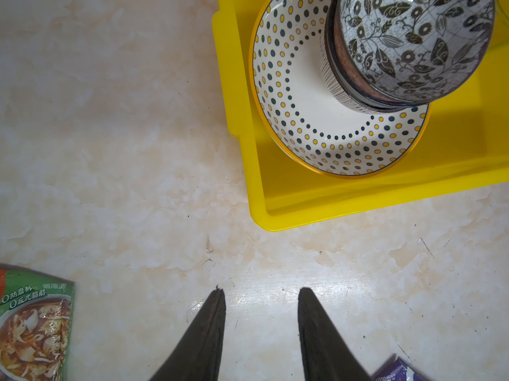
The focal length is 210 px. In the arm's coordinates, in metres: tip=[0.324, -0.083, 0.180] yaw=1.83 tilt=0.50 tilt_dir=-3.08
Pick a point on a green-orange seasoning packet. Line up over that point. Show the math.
Green-orange seasoning packet: at (11, 307)
Spot straight below the gripper: (242, 229)
Gap right in the picture ≈ -0.242 m
Gap up in the picture ≈ -0.068 m
Picture right, in the arm's axes = (cos(yaw), sin(yaw)) = (cos(1.83), sin(1.83)) = (-0.256, 0.967)
Picture up, in the arm's axes = (-sin(yaw), cos(yaw)) = (-0.967, -0.256)
Move = gap right · picture right + gap up · picture up = -0.242 · (-0.256, 0.967) + (-0.068) · (-0.967, -0.256) = (0.128, -0.217) m
Target = tip + move = (0.324, -0.083) + (0.128, -0.217) = (0.452, -0.300) m
Distance to move = √(0.128² + (-0.217)²) = 0.252 m
Lined up before moving (within 0.02 m)? 0.252 ≥ 0.02, so no
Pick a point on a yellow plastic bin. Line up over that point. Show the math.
Yellow plastic bin: at (492, 134)
Spot straight below the gripper: (242, 229)
Gap right in the picture ≈ 0.345 m
Gap up in the picture ≈ 0.115 m
Picture right, in the arm's axes = (cos(yaw), sin(yaw)) = (cos(1.83), sin(1.83)) = (-0.256, 0.967)
Picture up, in the arm's axes = (-sin(yaw), cos(yaw)) = (-0.967, -0.256)
Move = gap right · picture right + gap up · picture up = 0.345 · (-0.256, 0.967) + 0.115 · (-0.967, -0.256) = (-0.200, 0.304) m
Target = tip + move = (0.324, -0.083) + (-0.200, 0.304) = (0.124, 0.221) m
Distance to move = √((-0.200)² + 0.304²) = 0.364 m
Lined up before moving (within 0.02 m)? 0.364 ≥ 0.02, so no
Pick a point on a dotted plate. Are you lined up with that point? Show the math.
Dotted plate: at (346, 143)
Spot straight below the gripper: (242, 229)
Gap right in the picture ≈ 0.117 m
Gap up in the picture ≈ 0.094 m
Picture right, in the arm's axes = (cos(yaw), sin(yaw)) = (cos(1.83), sin(1.83)) = (-0.256, 0.967)
Picture up, in the arm's axes = (-sin(yaw), cos(yaw)) = (-0.967, -0.256)
Move = gap right · picture right + gap up · picture up = 0.117 · (-0.256, 0.967) + 0.094 · (-0.967, -0.256) = (-0.121, 0.089) m
Target = tip + move = (0.324, -0.083) + (-0.121, 0.089) = (0.203, 0.006) m
Distance to move = √((-0.121)² + 0.089²) = 0.150 m
Lined up (within 0.02 m)? 0.150 ≥ 0.02, so no
